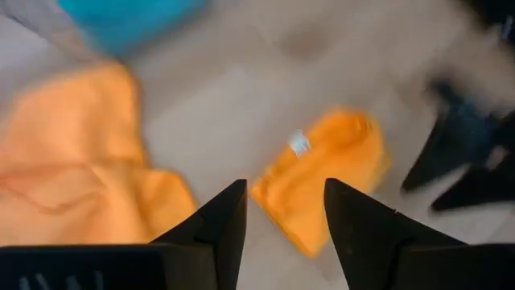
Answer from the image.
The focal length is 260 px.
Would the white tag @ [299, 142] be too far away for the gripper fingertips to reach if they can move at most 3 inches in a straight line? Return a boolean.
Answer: True
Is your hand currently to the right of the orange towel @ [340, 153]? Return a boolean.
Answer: False
